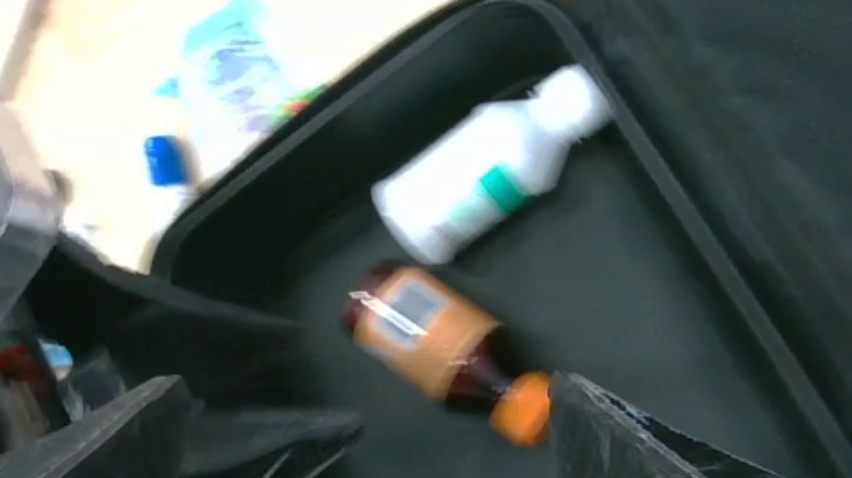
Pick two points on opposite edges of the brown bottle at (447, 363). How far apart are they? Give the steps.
True span ~ 4.1 cm
Endpoints: (428, 393), (483, 312)
Apparent span = sqrt((483 - 428)**2 + (393 - 312)**2) = 98 px
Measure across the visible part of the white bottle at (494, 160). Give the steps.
True span ~ 4.3 cm
Endpoints: (466, 120), (525, 202)
Apparent span = sqrt((525 - 466)**2 + (202 - 120)**2) = 101 px
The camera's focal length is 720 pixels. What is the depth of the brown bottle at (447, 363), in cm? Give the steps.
Distance = focal length * true span / apparent span = 720 * 4.1 / 98 = 30.1 cm
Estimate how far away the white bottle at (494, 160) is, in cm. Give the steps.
Distance = focal length * true span / apparent span = 720 * 4.3 / 101 = 30.7 cm
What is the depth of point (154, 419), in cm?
13.0
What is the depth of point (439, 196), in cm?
30.8
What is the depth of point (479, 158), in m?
0.30
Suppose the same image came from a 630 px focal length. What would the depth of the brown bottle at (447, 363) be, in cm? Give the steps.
Distance = focal length * true span / apparent span = 630 * 4.1 / 98 = 26.4 cm
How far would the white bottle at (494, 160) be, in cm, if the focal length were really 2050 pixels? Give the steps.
Distance = focal length * true span / apparent span = 2050 * 4.3 / 101 = 87.3 cm
